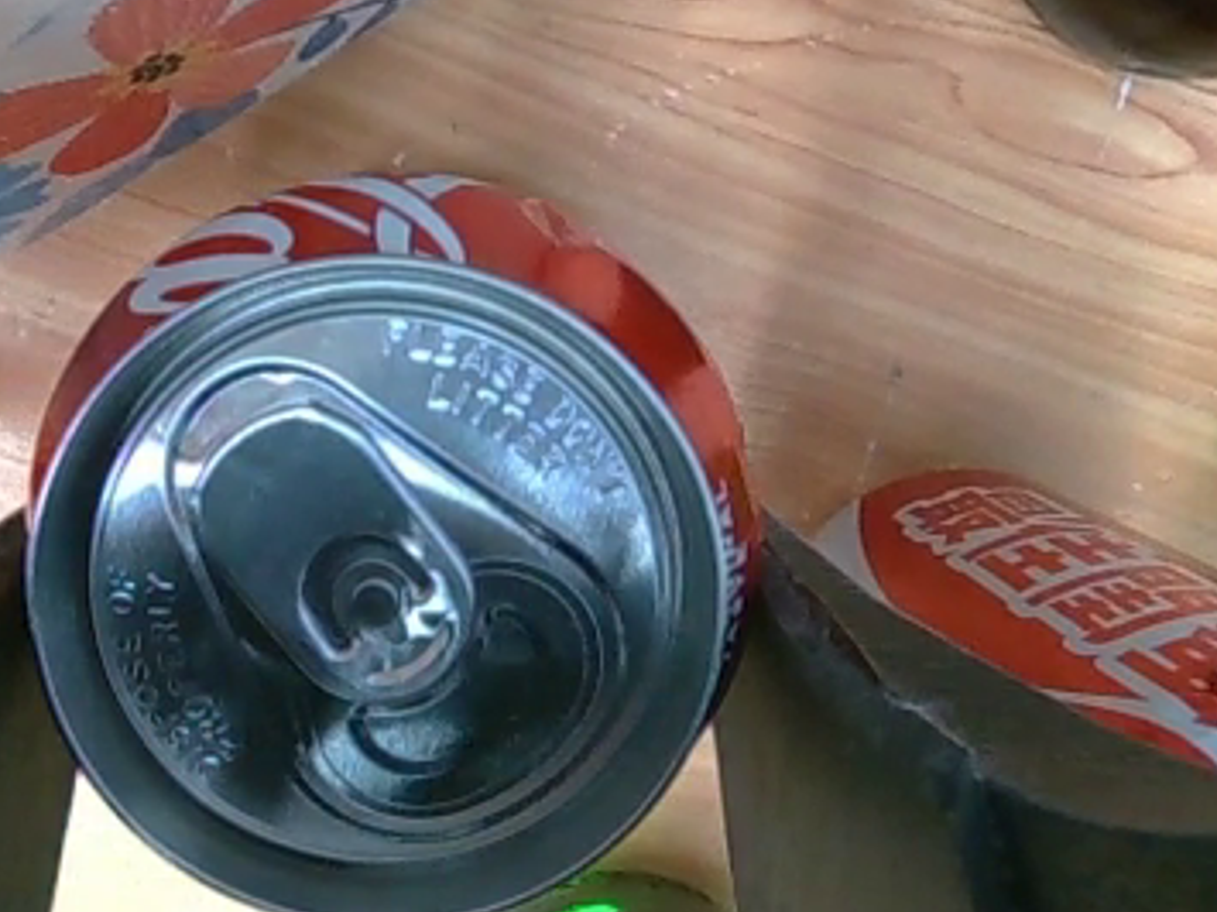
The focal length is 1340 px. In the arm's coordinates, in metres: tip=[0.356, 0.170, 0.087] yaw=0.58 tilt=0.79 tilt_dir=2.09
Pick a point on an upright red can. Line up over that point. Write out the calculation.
Upright red can: pixel (389, 536)
Going straight down, the gripper lands at: (405, 530)
Offset right in the image ≈ -0.003 m
Offset up in the image ≈ 0.009 m
Image right, in the arm's axes = (cos(yaw), sin(yaw)) = (cos(0.58), sin(0.58)) = (0.836, 0.548)
Image up, in the arm's axes = (-sin(yaw), cos(yaw)) = (-0.548, 0.836)
Move = offset right · image right + offset up · image up = -0.003 · (0.836, 0.548) + 0.009 · (-0.548, 0.836) = (-0.007, 0.006) m
New position = tip + move = (0.356, 0.170) + (-0.007, 0.006) = (0.349, 0.176) m
Distance to move = √((-0.007)² + 0.006²) = 0.009 m
Lined up before moving (within 0.02 m)? 0.009 < 0.02, so yes
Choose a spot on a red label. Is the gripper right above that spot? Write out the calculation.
Red label: pixel (1160, 639)
Going straight down, the gripper lands at: (405, 530)
Offset right in the image ≈ 0.081 m
Offset up in the image ≈ -0.010 m
Image right, in the arm's axes = (cos(yaw), sin(yaw)) = (cos(0.58), sin(0.58)) = (0.836, 0.548)
Image up, in the arm's axes = (-sin(yaw), cos(yaw)) = (-0.548, 0.836)
Move = offset right · image right + offset up · image up = 0.081 · (0.836, 0.548) + (-0.010) · (-0.548, 0.836) = (0.073, 0.036) m
New position = tip + move = (0.356, 0.170) + (0.073, 0.036) = (0.429, 0.206) m
Distance to move = √(0.073² + 0.036²) = 0.081 m
Lined up (within 0.02 m)? 0.081 ≥ 0.02, so no
